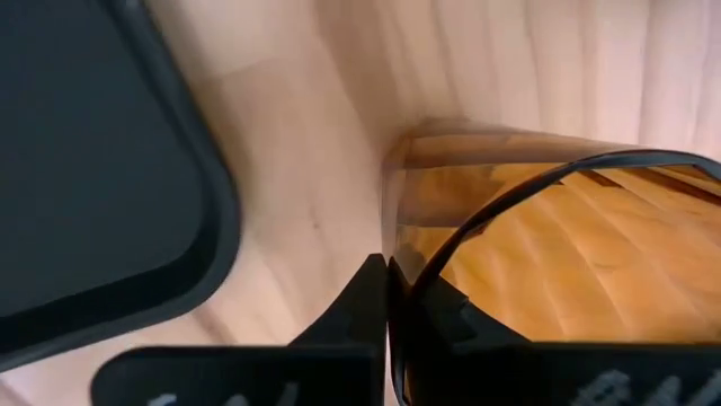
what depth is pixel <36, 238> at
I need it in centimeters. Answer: 18.5 centimeters
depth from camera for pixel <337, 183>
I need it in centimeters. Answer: 20.4 centimeters
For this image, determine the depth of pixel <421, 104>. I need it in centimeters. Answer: 19.0 centimeters
